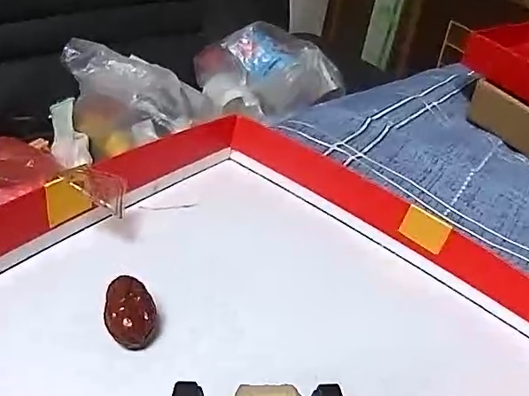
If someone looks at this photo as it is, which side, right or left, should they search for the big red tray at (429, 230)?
right
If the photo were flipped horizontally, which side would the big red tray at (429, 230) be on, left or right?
left
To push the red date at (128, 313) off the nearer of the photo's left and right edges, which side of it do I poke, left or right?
right
